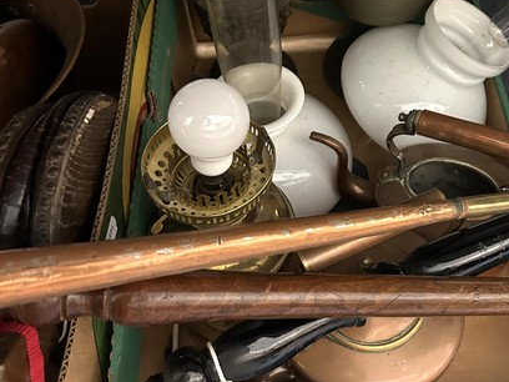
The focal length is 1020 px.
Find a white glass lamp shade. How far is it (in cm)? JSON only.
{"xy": [422, 70], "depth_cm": 100.0}
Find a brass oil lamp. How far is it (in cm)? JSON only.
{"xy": [213, 167], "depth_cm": 79.5}
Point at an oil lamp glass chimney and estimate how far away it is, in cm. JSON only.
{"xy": [246, 24], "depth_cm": 99.7}
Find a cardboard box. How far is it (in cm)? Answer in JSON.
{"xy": [483, 342], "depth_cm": 96.6}
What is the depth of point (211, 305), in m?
0.733
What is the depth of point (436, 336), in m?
0.897
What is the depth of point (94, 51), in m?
1.130
